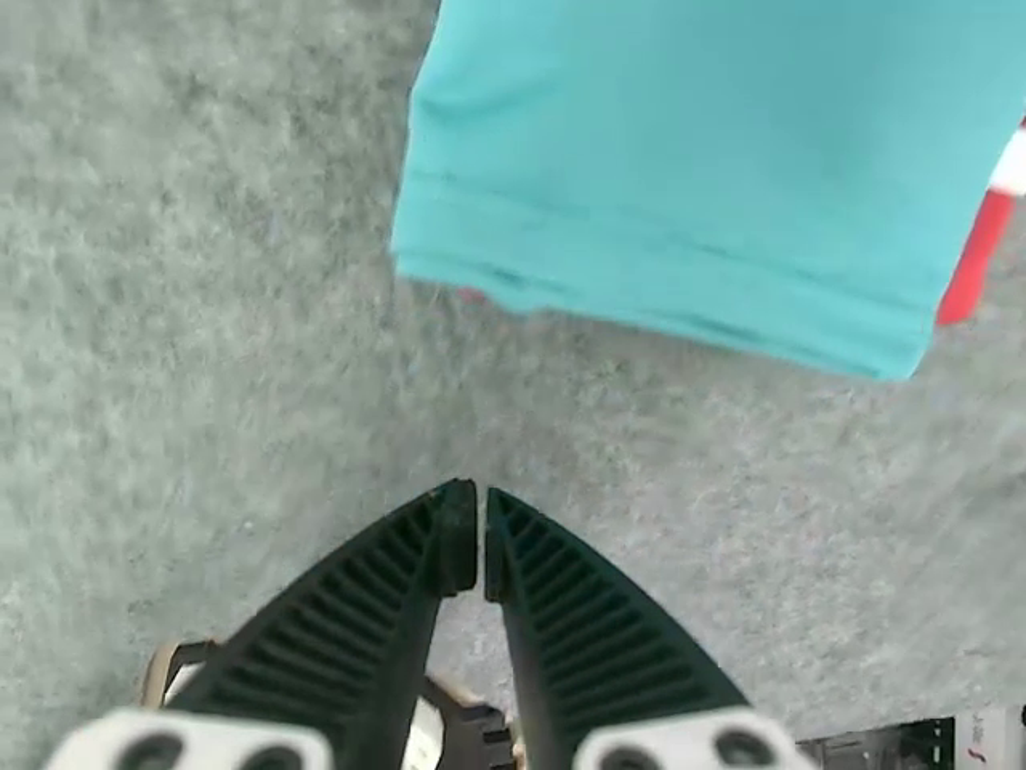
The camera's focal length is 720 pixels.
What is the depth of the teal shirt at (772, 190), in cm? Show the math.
Physical span ≈ 13.5 cm
Opposite edges: (399, 190), (985, 190)
Span in pixels = 985 - 399 = 586 px
Depth = focal length × physical span / span in pixels = 720 × 13.5 / 586 = 16.6 cm
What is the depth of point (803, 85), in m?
0.165
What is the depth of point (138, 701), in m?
0.274
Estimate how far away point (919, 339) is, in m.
0.176
